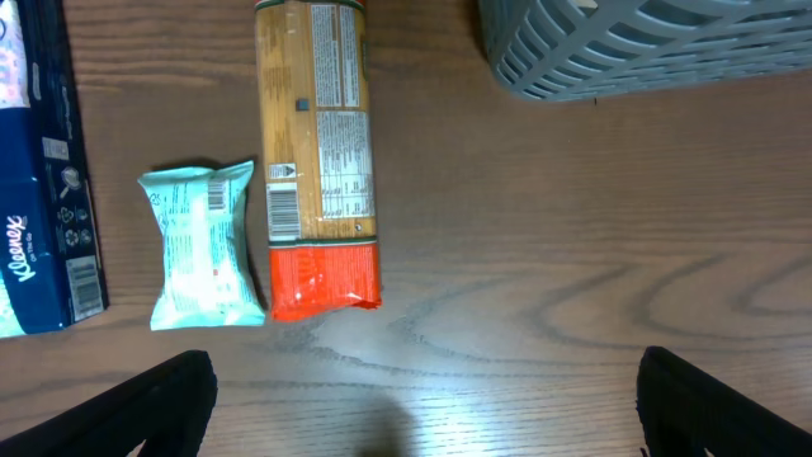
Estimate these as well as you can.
What are the components, in meters, of the vector that starts at the fingertips and ends at the teal packet? Use camera axes x right, y down, z forward.
(-0.156, -0.059, 0.208)

The blue tissue pack's position minus the fingertip position, in camera axes x right, y down, z forward, units of meters: what is it?
(-0.245, 0.011, 0.188)

